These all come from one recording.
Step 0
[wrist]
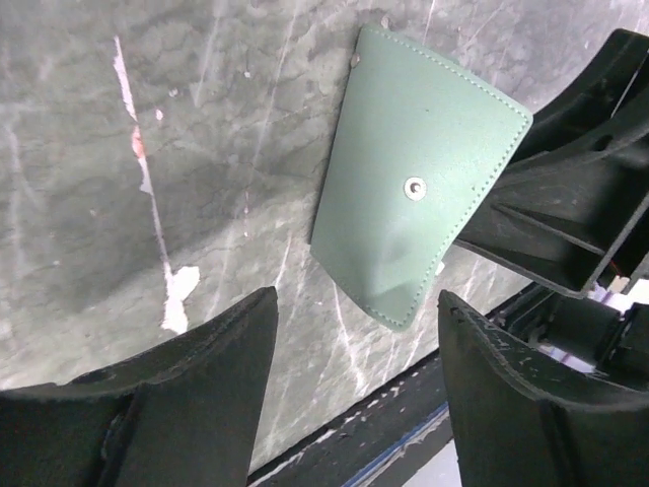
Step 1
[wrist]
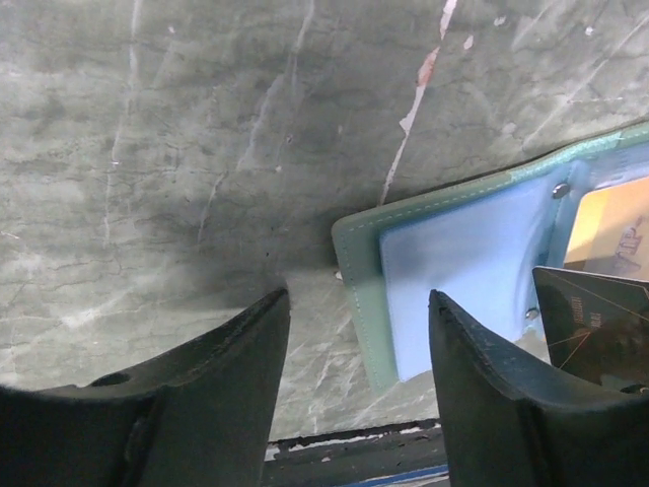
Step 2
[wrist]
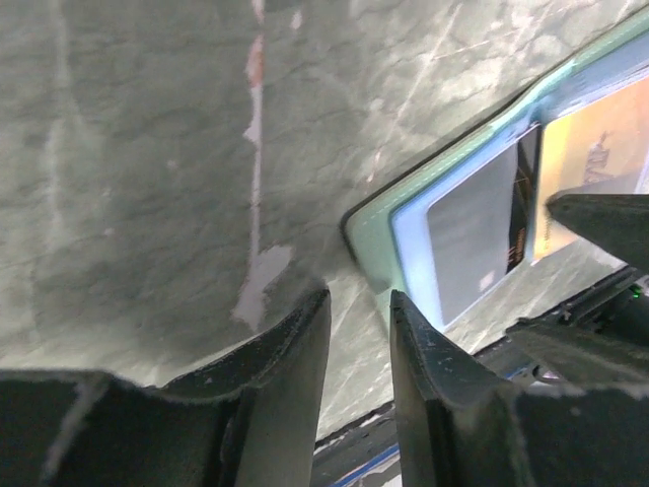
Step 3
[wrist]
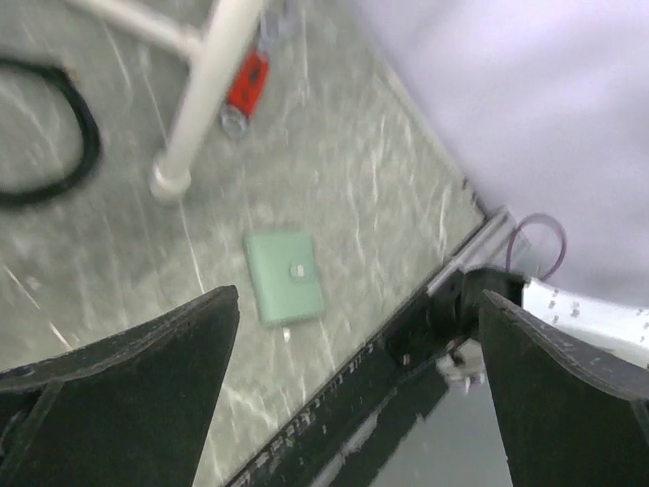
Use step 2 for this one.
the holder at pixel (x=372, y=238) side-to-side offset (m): right by 0.005
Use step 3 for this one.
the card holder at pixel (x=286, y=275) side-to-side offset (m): left by 0.103
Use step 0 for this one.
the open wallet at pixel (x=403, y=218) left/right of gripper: right
